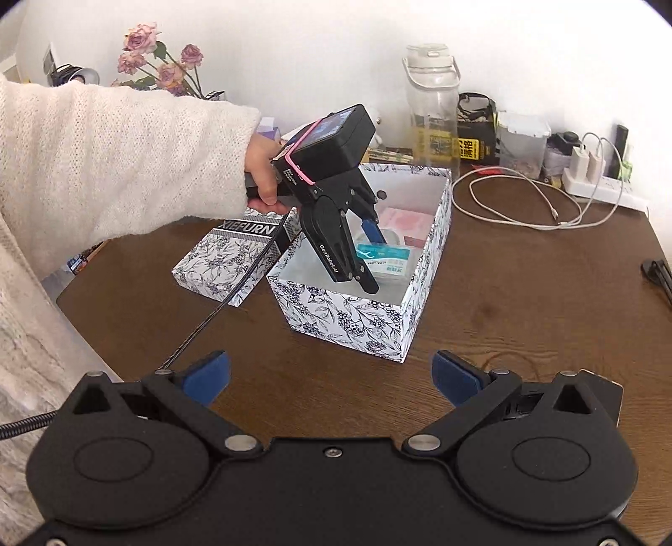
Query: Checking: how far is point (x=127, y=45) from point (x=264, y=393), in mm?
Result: Roughly 825 millimetres
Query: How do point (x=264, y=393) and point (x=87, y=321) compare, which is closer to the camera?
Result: Point (x=264, y=393)
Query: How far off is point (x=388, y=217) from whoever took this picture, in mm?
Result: Roughly 511 millimetres
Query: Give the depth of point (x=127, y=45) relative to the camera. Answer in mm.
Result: Roughly 476 millimetres
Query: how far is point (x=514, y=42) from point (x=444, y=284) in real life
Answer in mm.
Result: Roughly 559 millimetres
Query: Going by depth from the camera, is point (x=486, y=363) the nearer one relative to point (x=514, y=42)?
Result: Yes
